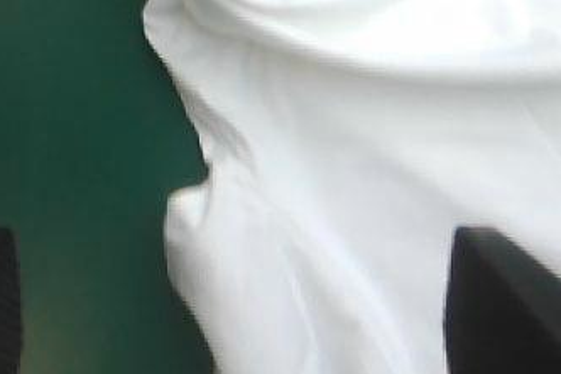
Q: does the gripper need to shift right to line up with the T-shirt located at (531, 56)
A: yep
Q: How far forward must the end effector still travel before its fingertips draw even with the T-shirt (centimetres)?
A: Approx. 26.2 centimeters.
